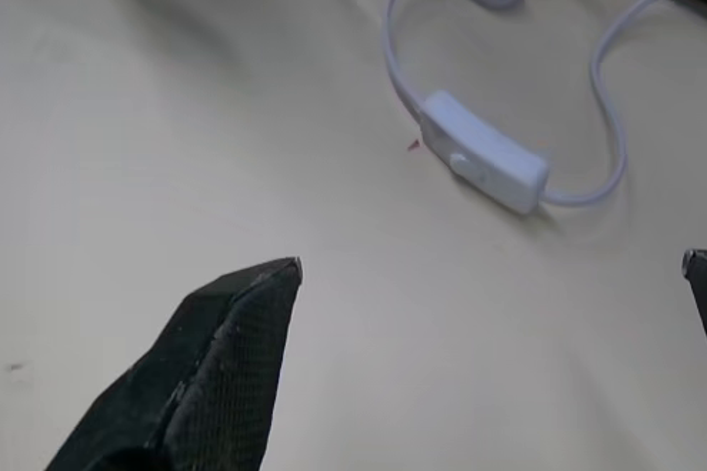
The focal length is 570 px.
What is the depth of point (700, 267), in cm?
9.7
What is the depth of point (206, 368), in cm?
6.5
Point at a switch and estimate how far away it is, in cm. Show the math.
Location: (484, 153)
Endpoints: (422, 113), (540, 195)
Size in the image = sqrt((540 - 422)^2 + (195 - 113)^2) = 144 px
True size: about 6.1 cm
Distance from the camera = focal length * true size / size in the image = 570 * 6.1 / 144 = 24.1 cm
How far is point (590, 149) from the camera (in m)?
0.26
